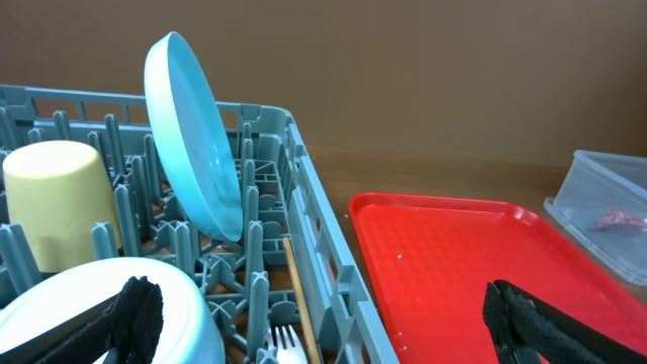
Prompt: Check if the surface at x=340, y=164 is closer to camera than the fork at x=288, y=339.
(1) No
(2) Yes
Response: 1

Prompt: If you measured straight from the fork at x=288, y=339 to the surface at x=340, y=164 with a ruler, what would you get?
(1) 16.9 cm
(2) 170.4 cm
(3) 36.5 cm
(4) 78.9 cm
Response: 3

Prompt: How far does the camera sit from the surface at x=585, y=87?
(1) 105.0 cm
(2) 63.8 cm
Response: 2

Prompt: Depth estimate for the surface at x=503, y=242, please.
(1) 21.3 cm
(2) 44.0 cm
(3) 14.8 cm
(4) 30.6 cm
Response: 2

Prompt: Between the surface at x=513, y=60 and the surface at x=220, y=190, what's closest to the camera?
(1) the surface at x=220, y=190
(2) the surface at x=513, y=60
Response: 1

